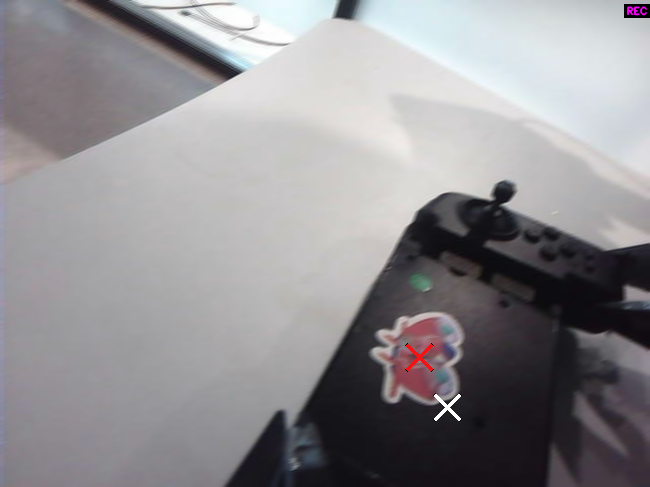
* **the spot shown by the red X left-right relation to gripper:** right
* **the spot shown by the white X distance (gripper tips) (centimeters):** 8.9
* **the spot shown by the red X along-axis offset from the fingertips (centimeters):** 7.1
